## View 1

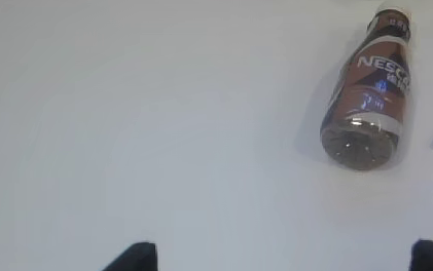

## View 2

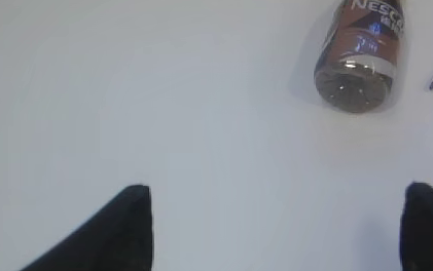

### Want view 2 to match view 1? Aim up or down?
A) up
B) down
A)

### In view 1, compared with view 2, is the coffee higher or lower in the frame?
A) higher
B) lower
B)

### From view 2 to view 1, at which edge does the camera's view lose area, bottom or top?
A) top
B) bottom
B)

